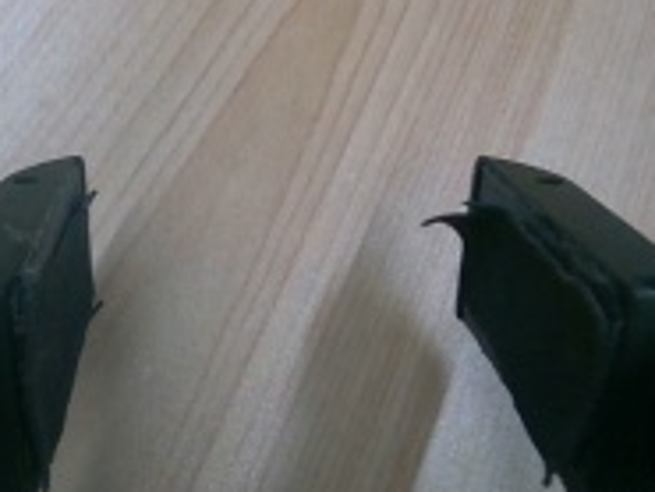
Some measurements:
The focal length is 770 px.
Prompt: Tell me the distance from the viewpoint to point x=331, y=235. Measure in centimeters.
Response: 11.7 centimeters

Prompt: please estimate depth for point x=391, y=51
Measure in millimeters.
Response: 131 millimeters

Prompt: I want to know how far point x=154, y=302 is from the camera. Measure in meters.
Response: 0.107 meters

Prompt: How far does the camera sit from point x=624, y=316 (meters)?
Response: 0.075 meters

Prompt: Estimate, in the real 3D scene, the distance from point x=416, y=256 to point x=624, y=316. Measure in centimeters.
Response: 4.7 centimeters

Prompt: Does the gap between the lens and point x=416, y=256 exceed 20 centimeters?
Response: No

